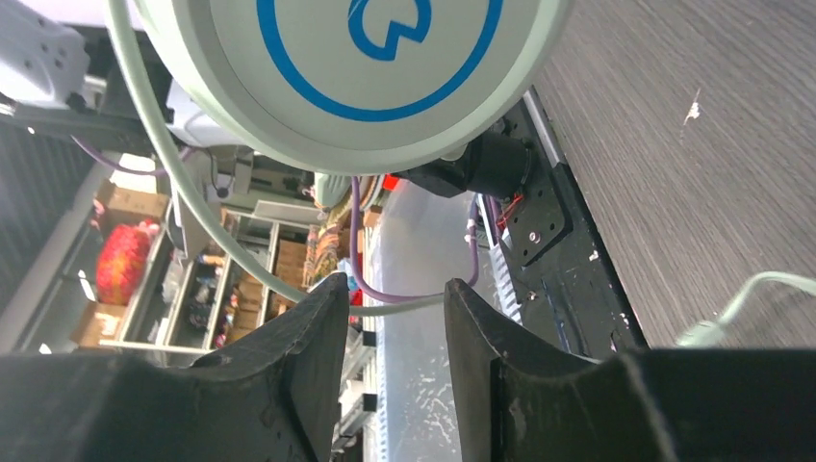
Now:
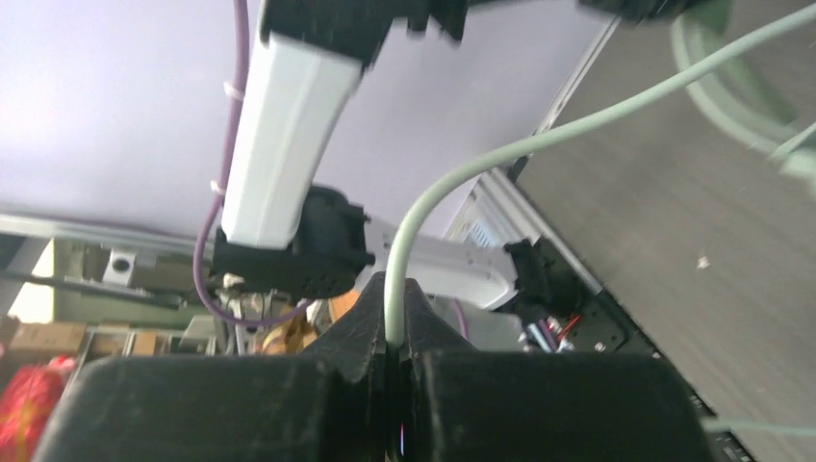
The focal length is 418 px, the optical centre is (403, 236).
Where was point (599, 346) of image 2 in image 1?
[532, 236]
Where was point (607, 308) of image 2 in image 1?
[557, 186]
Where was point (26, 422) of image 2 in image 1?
[121, 269]
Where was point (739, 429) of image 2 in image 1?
hidden
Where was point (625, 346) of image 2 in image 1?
[566, 239]
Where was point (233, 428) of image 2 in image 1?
on the gripper
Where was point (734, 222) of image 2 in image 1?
[767, 31]
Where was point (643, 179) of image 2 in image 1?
out of view
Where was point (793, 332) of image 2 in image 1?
[800, 221]
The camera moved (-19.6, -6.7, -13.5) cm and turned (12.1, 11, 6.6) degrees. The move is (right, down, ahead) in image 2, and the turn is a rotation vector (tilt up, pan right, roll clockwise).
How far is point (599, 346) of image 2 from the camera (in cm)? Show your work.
Match in image 1: (532, 236)
Lens distortion: small
With the camera's turn undone = (532, 236) rotated by (-12.1, -11, -6.6) degrees = (454, 314)
Shift in x = 454 - 599 = -145 px
Pixels from centre = 454 - 403 = 51 px
Depth = (focal length · move right - pixels from centre · move ahead) / shift = (418 · (-19.6) - 51 · (-13.5)) / (-145) = (-8192.8 - (-688.5)) / (-145) = -7504.3 / (-145) = 51.8 cm
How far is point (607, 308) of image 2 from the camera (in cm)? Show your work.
Match in image 1: (557, 186)
Lens distortion: small
With the camera's turn undone = (557, 186) rotated by (-12.1, -11, -6.6) degrees = (469, 263)
Shift in x = 469 - 607 = -138 px
Pixels from centre = 469 - 403 = 66 px
Depth = (focal length · move right - pixels from centre · move ahead) / shift = (418 · (-19.6) - 66 · (-13.5)) / (-138) = (-8192.8 - (-891)) / (-138) = -7301.8 / (-138) = 52.9 cm
